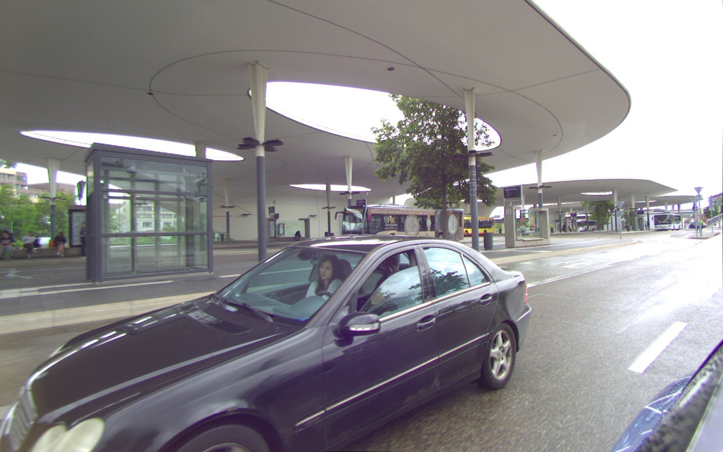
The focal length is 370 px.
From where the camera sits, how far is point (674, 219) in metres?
68.4

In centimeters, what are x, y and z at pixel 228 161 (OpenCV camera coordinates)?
(-1111, -502, 3241)

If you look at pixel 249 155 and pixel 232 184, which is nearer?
pixel 249 155

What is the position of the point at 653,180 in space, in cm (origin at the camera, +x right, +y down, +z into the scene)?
(4486, -601, 5659)

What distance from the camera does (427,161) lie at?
1995cm

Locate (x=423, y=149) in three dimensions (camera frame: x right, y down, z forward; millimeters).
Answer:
(4109, -4277, 23036)

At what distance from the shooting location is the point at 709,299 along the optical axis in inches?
287

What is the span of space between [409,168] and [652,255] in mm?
11789

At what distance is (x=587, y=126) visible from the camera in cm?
2386

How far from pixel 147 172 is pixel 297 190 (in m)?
42.5

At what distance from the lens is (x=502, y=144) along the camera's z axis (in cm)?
2971

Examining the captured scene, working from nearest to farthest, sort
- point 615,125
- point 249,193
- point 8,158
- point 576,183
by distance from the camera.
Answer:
1. point 615,125
2. point 8,158
3. point 249,193
4. point 576,183

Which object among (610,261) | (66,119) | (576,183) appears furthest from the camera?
(576,183)

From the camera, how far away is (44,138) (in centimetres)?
2414

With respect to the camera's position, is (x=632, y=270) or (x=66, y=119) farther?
(x=66, y=119)

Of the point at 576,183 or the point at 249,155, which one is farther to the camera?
the point at 576,183

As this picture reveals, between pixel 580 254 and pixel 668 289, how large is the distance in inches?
375

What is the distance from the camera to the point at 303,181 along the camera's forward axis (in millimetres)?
42431

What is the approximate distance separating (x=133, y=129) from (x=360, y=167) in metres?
18.8

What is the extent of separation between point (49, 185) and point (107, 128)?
10849 mm

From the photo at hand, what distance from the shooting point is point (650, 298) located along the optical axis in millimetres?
7552

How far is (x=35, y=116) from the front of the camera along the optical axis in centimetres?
1822

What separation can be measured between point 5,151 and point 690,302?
34954 mm
